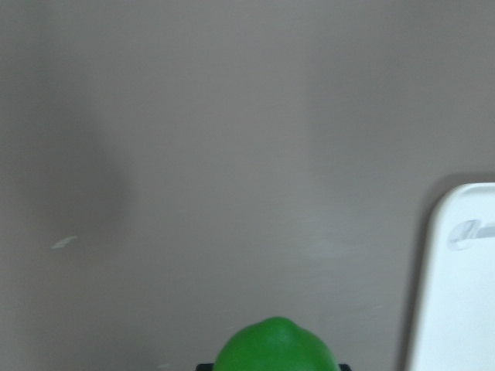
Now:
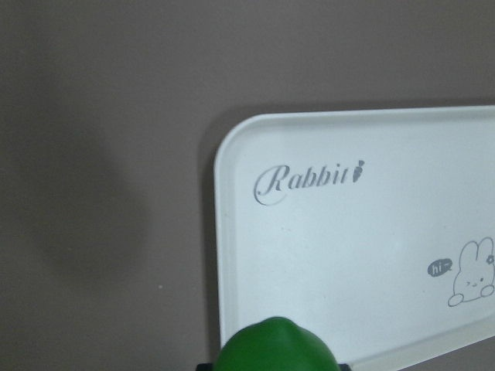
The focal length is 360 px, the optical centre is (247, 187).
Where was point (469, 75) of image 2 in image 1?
out of view
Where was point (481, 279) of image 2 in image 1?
out of view
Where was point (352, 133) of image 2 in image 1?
out of view
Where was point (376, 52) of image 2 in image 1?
out of view
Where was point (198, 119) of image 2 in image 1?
out of view
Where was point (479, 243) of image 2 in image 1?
out of view
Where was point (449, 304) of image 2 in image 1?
out of view
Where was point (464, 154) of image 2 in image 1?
out of view
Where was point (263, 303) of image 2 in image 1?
out of view
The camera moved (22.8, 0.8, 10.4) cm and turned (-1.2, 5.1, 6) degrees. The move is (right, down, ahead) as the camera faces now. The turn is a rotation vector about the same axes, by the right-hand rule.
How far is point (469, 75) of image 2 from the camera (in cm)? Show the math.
Match in image 1: out of view, so can't triangulate
Estimated depth: about 27.3 cm
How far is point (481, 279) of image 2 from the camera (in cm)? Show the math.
Match in image 1: out of view, so can't triangulate
Estimated depth: about 32.3 cm
